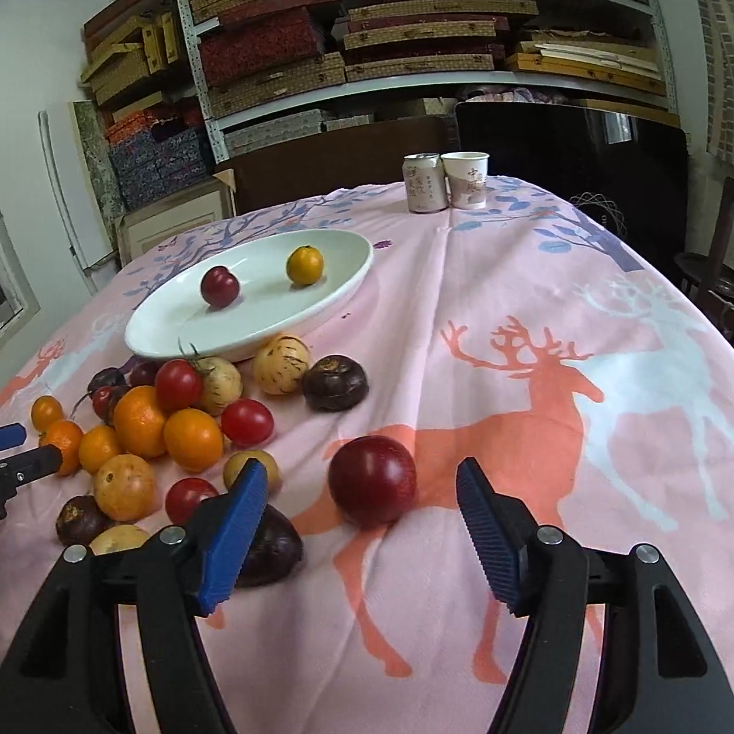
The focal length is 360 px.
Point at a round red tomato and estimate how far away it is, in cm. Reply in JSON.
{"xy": [245, 418], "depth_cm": 19.4}
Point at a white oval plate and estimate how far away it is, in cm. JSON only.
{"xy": [174, 321], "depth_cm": 34.5}
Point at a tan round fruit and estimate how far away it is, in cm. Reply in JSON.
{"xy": [122, 537], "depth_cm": 12.7}
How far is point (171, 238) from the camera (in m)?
0.746
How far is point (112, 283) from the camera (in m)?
0.570
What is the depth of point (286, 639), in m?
0.110
